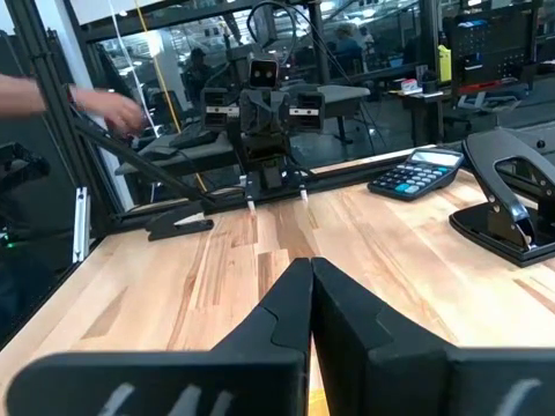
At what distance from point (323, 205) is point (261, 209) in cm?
12.2

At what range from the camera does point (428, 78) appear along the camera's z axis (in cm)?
252.0

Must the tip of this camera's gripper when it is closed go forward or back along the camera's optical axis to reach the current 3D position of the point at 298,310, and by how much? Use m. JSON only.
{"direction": "back", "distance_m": 0.038}

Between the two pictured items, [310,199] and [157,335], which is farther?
[310,199]

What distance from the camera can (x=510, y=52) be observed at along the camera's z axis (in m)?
2.149

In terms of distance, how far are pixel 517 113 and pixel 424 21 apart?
1.271 meters

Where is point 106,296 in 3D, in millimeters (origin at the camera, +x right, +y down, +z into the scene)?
(-239, 124, 523)

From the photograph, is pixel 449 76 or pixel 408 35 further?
pixel 408 35

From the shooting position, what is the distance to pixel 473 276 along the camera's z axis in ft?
1.332

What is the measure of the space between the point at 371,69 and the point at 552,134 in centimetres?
175.8

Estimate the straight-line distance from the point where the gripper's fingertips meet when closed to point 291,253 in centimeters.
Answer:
43.0

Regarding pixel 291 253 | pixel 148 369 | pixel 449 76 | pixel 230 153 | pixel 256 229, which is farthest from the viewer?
pixel 449 76

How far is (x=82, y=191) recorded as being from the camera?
0.726 meters

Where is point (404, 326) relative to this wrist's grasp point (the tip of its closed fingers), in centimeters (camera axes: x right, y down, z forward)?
(1.1, 0.2, -4.4)

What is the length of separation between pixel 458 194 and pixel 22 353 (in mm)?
655

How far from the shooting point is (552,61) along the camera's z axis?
2246 mm

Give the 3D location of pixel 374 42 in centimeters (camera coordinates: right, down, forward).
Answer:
(90.4, -155.3, 349.3)

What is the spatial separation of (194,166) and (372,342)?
1.088 m

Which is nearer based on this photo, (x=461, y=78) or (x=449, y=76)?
(x=461, y=78)

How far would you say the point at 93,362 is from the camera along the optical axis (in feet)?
0.113

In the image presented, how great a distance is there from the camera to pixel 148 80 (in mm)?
3637

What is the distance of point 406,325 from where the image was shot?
0.216ft

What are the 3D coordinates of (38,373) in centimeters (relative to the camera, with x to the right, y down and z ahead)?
(-2.2, 1.5, 3.5)

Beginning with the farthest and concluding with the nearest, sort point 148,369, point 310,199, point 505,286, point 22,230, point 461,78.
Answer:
point 461,78 > point 22,230 > point 310,199 > point 505,286 > point 148,369

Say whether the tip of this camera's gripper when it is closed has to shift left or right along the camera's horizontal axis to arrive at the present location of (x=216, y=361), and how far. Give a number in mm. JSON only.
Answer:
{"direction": "left", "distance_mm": 16}

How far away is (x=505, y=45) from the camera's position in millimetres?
2133

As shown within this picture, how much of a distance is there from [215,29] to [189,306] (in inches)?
142.40
